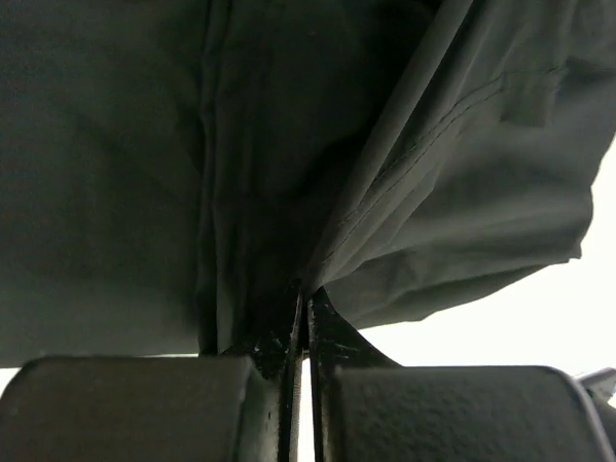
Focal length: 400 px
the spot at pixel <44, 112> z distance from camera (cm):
13
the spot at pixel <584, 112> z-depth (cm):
26
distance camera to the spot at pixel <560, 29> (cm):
23
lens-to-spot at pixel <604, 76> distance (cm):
26
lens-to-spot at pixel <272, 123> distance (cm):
17
